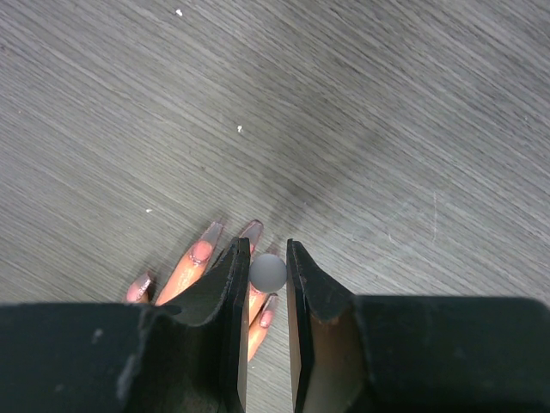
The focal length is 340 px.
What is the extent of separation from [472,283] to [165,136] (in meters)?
0.176

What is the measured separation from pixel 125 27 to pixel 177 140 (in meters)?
0.055

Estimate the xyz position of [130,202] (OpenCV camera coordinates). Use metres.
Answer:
(-0.083, -0.003, 0.191)

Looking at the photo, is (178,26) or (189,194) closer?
(178,26)

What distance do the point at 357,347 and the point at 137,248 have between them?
0.191m

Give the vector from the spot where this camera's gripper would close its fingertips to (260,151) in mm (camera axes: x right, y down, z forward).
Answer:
(-4, -46, 17)

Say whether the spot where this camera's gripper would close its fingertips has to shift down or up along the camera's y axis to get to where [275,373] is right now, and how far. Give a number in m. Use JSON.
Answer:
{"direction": "down", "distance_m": 0.093}

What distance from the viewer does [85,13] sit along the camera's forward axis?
154mm

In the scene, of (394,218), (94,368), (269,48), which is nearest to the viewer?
(94,368)

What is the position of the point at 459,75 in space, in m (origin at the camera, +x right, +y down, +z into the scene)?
(0.076, -0.055, 0.139)

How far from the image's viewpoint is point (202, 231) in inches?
7.49

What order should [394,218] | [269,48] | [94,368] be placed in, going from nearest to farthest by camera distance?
1. [94,368]
2. [269,48]
3. [394,218]

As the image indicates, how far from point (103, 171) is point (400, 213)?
0.524 ft

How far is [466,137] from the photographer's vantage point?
0.484ft

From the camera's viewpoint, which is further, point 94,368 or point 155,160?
point 155,160

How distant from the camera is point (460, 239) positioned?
166 millimetres

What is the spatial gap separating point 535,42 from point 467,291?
11.8 cm

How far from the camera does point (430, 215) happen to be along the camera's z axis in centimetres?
16.4

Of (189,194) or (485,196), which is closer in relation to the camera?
(485,196)

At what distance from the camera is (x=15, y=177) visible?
0.198 metres

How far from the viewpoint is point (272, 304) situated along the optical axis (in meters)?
0.200

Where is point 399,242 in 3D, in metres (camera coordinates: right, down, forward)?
(0.063, 0.017, 0.173)

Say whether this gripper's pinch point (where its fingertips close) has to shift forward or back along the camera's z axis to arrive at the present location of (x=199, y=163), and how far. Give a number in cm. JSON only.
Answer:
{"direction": "forward", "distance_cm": 2.5}

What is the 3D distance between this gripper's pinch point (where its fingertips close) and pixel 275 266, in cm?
0.9

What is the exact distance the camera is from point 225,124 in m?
0.164

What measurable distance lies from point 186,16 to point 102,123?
2.75 inches

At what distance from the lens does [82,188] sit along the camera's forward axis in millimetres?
192
